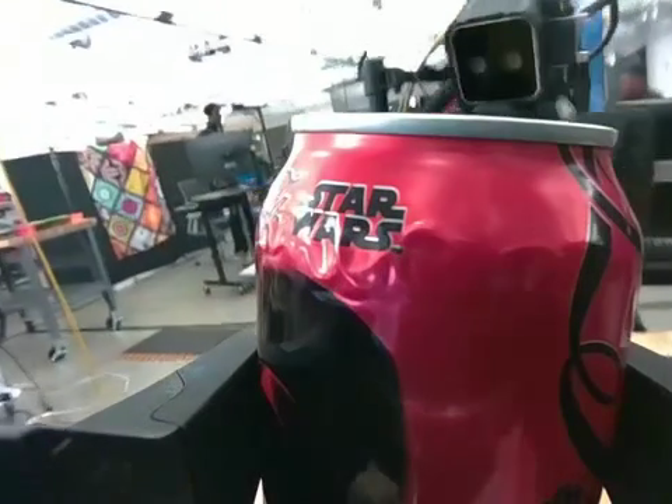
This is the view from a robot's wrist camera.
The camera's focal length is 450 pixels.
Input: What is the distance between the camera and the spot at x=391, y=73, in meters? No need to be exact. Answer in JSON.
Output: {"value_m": 1.04}
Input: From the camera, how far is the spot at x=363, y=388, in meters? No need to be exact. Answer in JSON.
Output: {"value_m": 0.07}
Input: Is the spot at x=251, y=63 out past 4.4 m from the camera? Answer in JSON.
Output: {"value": true}
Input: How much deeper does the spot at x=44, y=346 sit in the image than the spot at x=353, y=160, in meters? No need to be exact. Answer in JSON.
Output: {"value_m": 3.93}
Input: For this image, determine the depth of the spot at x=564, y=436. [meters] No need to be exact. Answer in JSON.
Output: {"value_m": 0.07}
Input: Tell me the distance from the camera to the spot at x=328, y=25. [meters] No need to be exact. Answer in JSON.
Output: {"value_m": 5.13}
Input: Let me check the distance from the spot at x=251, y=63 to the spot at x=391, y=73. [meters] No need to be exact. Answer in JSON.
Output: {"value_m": 4.97}
